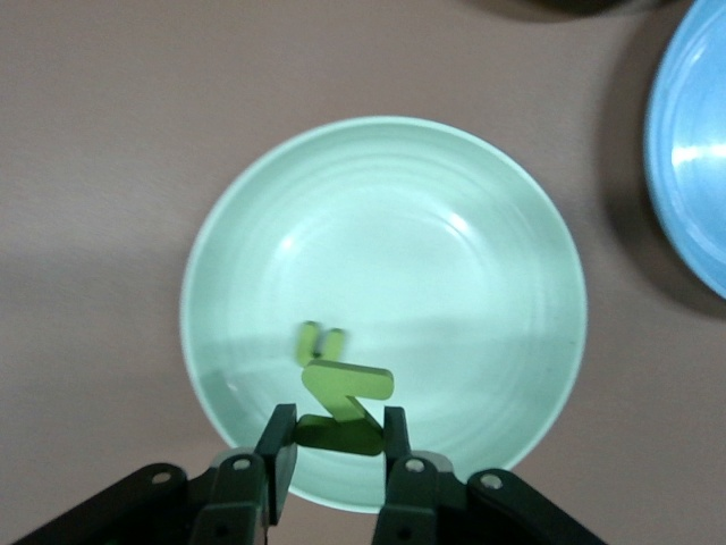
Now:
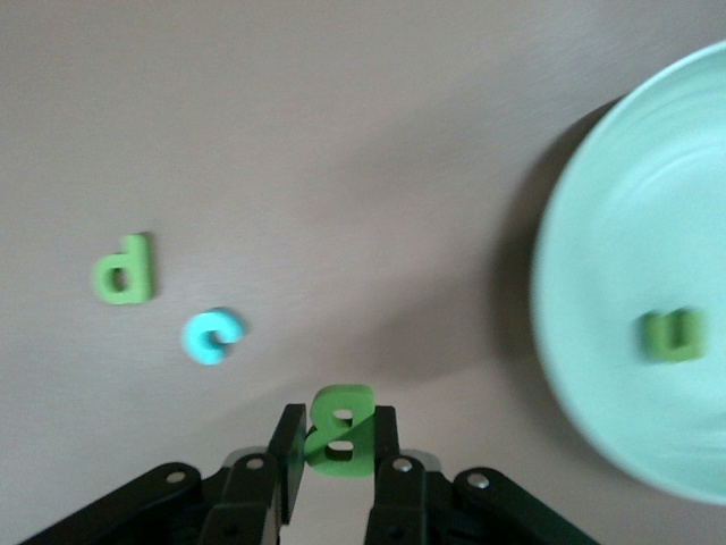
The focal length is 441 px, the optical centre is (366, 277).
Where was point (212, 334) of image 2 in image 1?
out of view
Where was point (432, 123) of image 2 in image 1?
[192, 89]
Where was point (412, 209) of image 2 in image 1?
[149, 155]
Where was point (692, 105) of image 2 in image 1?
[397, 163]
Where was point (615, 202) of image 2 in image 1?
[314, 218]
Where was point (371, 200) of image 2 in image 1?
[117, 132]
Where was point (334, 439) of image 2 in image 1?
moved
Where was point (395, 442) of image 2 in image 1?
on the gripper
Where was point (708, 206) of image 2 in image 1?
[391, 254]
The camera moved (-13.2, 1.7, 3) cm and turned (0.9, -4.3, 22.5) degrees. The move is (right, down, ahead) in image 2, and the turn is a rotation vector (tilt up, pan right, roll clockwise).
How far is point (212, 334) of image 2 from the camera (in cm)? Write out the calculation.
Same point in image 1: out of view, so can't triangulate
Depth ≈ 21.1 cm
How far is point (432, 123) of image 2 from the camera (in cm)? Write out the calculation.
Same point in image 1: (192, 89)
Lens distortion: small
With the camera's turn undone = (192, 89) rotated by (-0.9, 4.3, -22.5) degrees = (175, 174)
Disparity in x = 175 - 432 = -257 px
Pixels from centre = 175 - 366 = -191 px
Depth = (focal length · move right - pixels from centre · move ahead) / disparity = (441 · (-13.2) - (-191) · 3) / (-257) = (-5821.2 - (-573)) / (-257) = -5248.2 / (-257) = 20.4 cm
